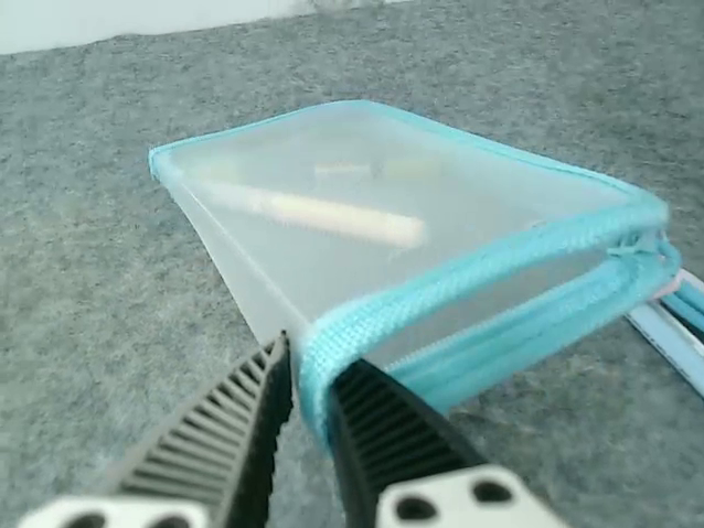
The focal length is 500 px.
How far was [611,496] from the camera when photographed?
0.532 ft

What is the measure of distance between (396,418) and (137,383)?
0.141 metres

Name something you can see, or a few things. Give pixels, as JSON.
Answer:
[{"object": "pouch", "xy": [364, 266]}, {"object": "pale pencil", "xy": [330, 215]}]

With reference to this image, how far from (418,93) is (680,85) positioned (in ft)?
0.464

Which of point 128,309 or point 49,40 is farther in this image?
point 49,40

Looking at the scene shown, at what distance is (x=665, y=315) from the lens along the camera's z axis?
0.620 ft

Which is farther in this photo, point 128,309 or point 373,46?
point 373,46

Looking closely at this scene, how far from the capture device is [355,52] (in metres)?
0.338

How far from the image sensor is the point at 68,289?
0.750ft

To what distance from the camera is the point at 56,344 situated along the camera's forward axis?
0.212 m

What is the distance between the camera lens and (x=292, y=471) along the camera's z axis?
17.4cm

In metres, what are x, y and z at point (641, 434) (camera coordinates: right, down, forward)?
(0.099, 0.059, 0.171)

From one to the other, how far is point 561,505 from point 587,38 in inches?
11.11

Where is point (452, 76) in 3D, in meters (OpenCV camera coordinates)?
(0.063, -0.117, 0.313)

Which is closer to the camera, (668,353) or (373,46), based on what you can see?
(668,353)

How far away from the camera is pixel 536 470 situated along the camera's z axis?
6.61 inches

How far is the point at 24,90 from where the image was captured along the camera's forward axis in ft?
1.085

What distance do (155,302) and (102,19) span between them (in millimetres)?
262
